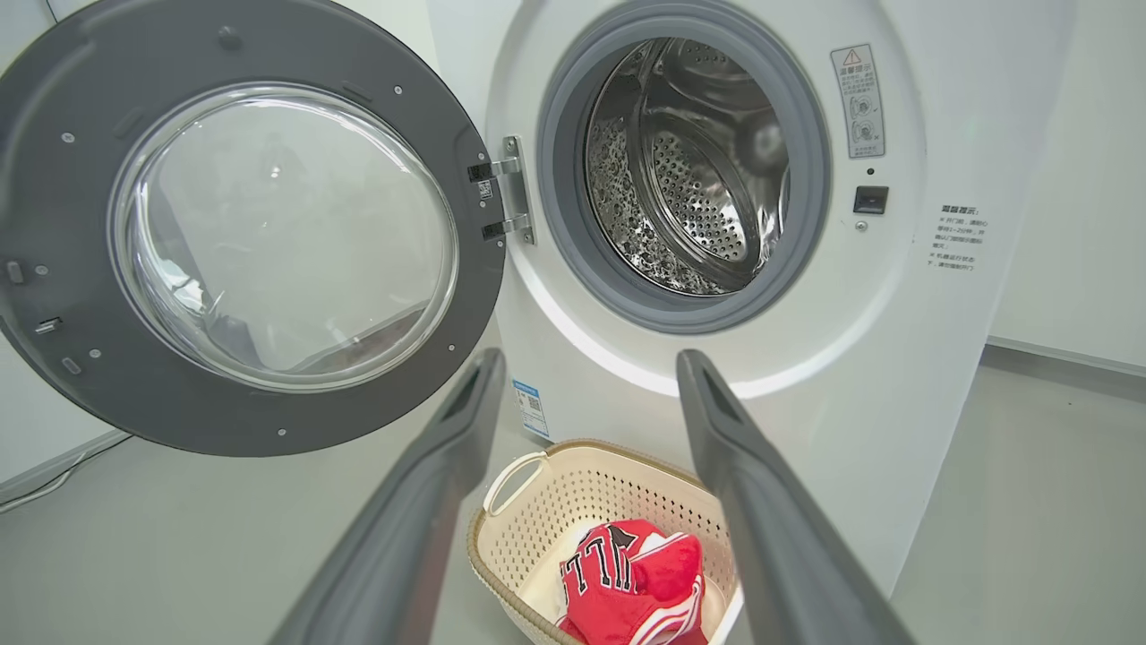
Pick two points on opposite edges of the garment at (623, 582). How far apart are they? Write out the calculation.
Actual size ≈ 15.7 cm
Edges: (562, 582), (704, 582)
Size in pixels = 704 - 562 = 142 px
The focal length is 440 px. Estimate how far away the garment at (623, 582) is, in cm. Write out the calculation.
Depth = focal length × actual size / size in pixels = 440 × 15.7 / 142 = 48.6 cm
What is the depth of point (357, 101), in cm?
42.5
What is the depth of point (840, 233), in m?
0.37
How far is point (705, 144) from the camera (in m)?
0.75
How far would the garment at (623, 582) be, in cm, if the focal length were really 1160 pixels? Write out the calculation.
Depth = focal length × actual size / size in pixels = 1160 × 15.7 / 142 = 128.3 cm
